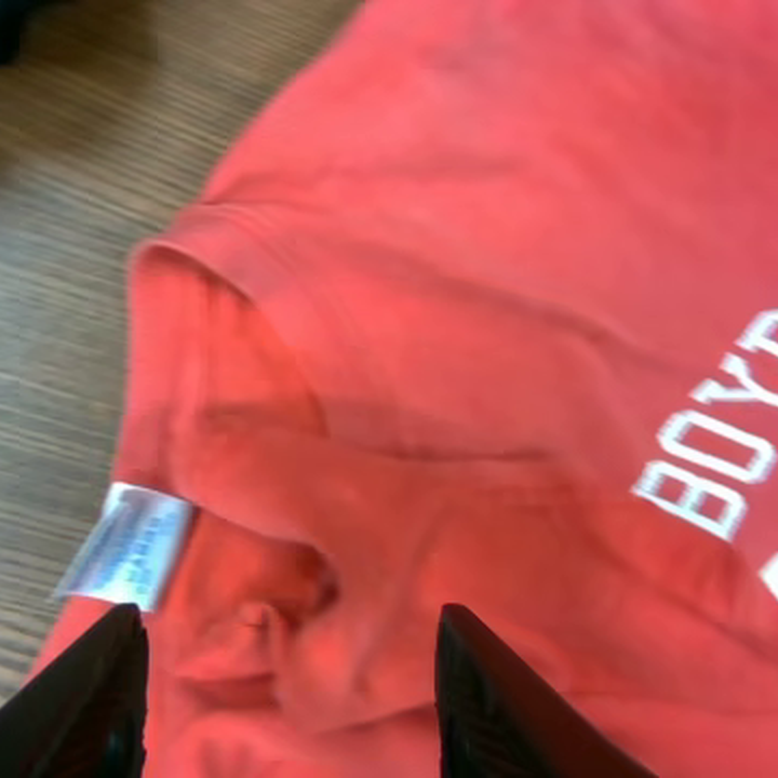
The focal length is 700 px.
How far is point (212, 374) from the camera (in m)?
0.206
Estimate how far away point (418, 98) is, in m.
0.218
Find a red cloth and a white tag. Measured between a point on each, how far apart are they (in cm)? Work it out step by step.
Red cloth: pixel (578, 212), depth ≈ 22.4 cm
White tag: pixel (119, 569), depth ≈ 19.5 cm
Difference across the image ≈ 17.6 cm
Depth difference = 22.4 − 19.5 = 2.9 cm
Distance = √(difference across the image² + depth difference²) = √(17.6² + 2.9²) = 17.8 cm
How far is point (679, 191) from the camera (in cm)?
23.0
